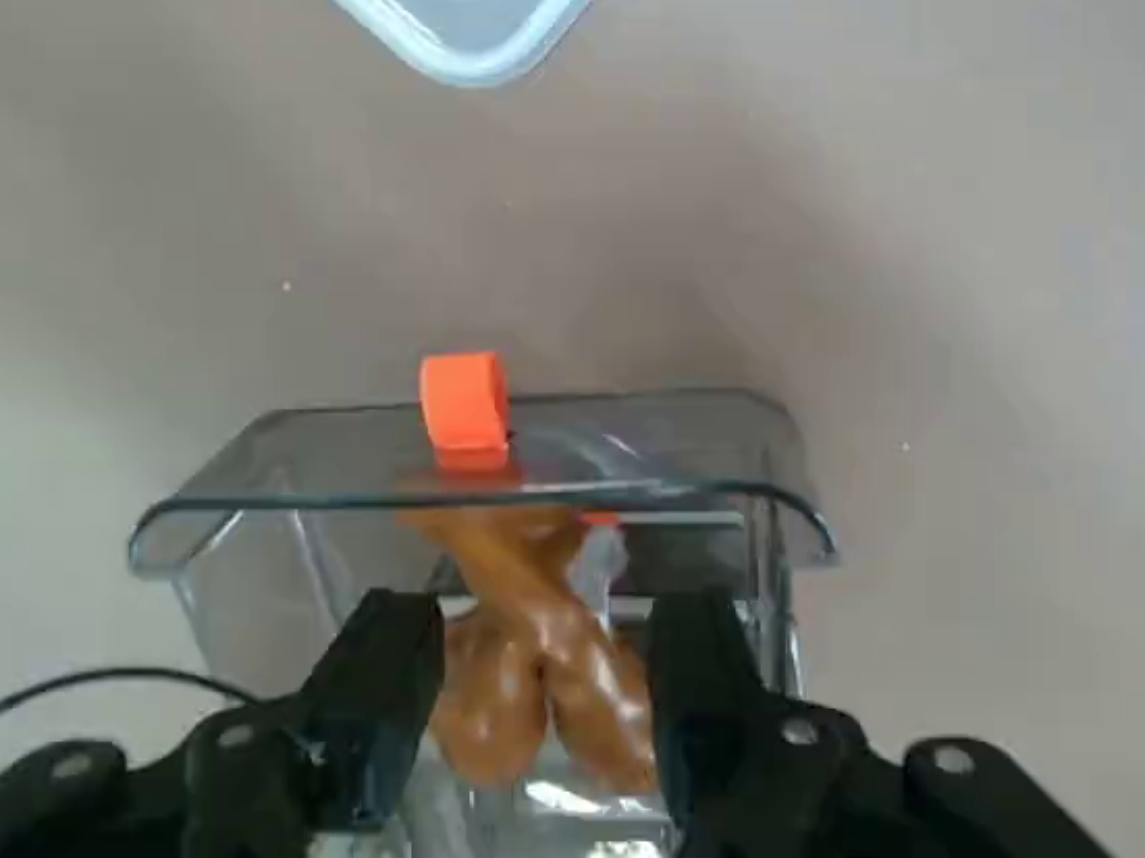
Q1. Do you know how wide the orange knob is?
A1. 16 mm

Q2. How long does the orange knob measure from end to end?
A2. 23 mm

